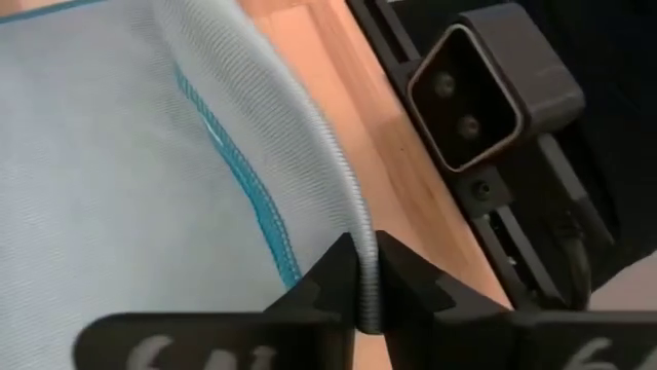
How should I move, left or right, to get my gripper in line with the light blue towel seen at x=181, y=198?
Left!
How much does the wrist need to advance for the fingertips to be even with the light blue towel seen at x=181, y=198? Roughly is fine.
2 cm along the approach axis.
